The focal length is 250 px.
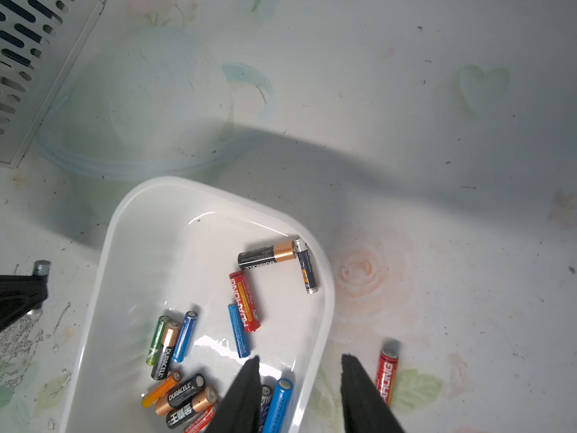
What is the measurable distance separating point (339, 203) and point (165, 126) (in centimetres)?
18.6

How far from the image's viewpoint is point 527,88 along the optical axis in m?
0.182

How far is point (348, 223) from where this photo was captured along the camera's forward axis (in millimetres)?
207

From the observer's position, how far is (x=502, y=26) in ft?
0.613

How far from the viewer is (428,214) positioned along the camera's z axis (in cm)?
19.3

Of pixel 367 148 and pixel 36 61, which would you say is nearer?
pixel 367 148

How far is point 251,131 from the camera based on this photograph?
22.9cm

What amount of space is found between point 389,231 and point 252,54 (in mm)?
190

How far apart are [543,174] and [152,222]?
0.299 metres

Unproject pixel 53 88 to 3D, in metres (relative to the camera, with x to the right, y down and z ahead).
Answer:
(-0.244, -0.124, 0.265)

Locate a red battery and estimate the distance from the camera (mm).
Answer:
(387, 374), 185 mm

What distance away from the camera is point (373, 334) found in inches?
7.86

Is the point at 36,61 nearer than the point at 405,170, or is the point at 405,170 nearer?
the point at 405,170

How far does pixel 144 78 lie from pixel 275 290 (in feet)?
0.783

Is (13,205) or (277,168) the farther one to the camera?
(13,205)

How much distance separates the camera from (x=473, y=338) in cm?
18.4

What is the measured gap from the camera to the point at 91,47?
265mm

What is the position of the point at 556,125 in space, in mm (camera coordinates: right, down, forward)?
(191, -61, 177)
